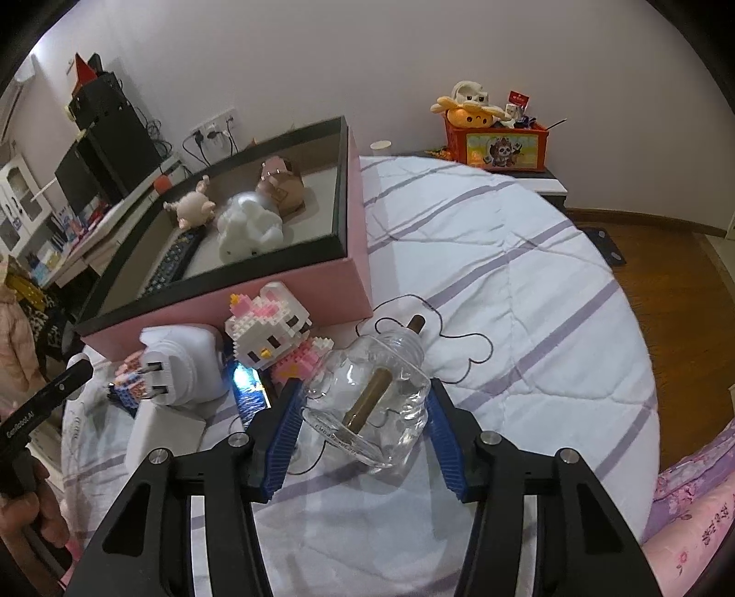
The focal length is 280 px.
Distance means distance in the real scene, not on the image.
dist the point at (270, 332) to the point at (319, 294)? 1.3 inches
Which lies at a shorter distance from the camera: the point at (571, 368) or the point at (418, 138)? the point at (571, 368)
What distance separates the point at (398, 196) from the camera? 8.9 inches
In this picture, how far from the camera is the point at (366, 528)? 3.7 inches
What's the distance from my viewpoint to the point at (270, 332)? 4.9 inches
Any idea how far the point at (571, 368) is from the point at (366, 528)? 4.8 inches
